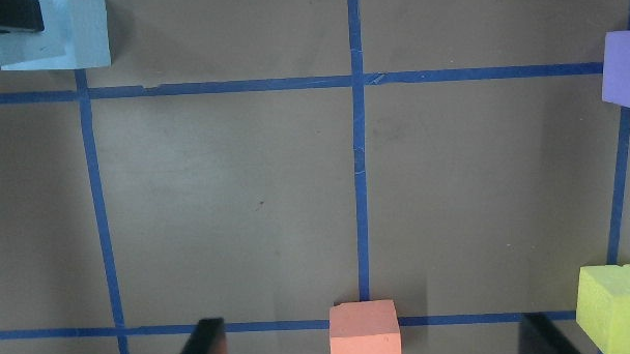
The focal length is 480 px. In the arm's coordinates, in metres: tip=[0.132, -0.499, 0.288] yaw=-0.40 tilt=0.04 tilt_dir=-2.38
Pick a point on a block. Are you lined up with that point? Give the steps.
Block: at (365, 333)
Where the gripper would land: (352, 169)
Offset right in the picture: about 0.007 m
Offset up in the picture: about -0.134 m
Picture right, in the arm's axes = (cos(yaw), sin(yaw)) = (cos(-0.40), sin(-0.40)) = (0.921, -0.389)
Picture up, in the arm's axes = (-sin(yaw), cos(yaw)) = (0.389, 0.921)
Move = offset right * picture right + offset up * picture up = 0.007 * (0.921, -0.389) + (-0.134) * (0.389, 0.921) = (-0.046, -0.126) m
Target = tip + move = (0.132, -0.499) + (-0.046, -0.126) = (0.086, -0.625) m
Distance to move = sqrt((-0.046)^2 + (-0.126)^2) = 0.134 m
Lined up (within 0.02 m)? 0.134 >= 0.02, so no
